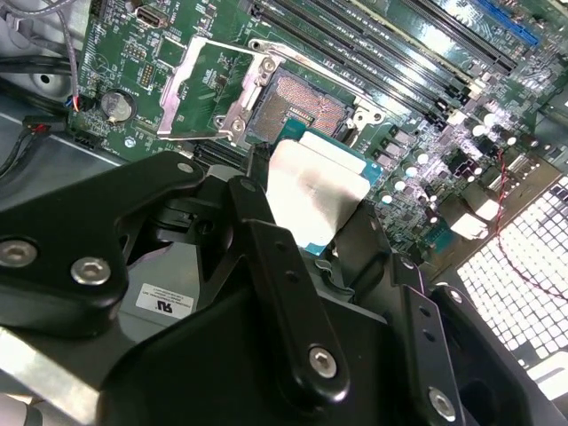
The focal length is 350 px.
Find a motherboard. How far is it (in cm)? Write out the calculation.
Position in the image: (432, 88)
Edge pixels: (74, 129), (533, 129)
Size in the image = 533 − 74 = 459 px
Actual size ≈ 32.9 cm
Distance from the camera = focal length × actual size ÷ size in the image = 350 × 32.9 ÷ 459 = 25.1 cm
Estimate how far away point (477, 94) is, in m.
0.228
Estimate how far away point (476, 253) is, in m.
0.266
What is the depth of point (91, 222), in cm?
7.3
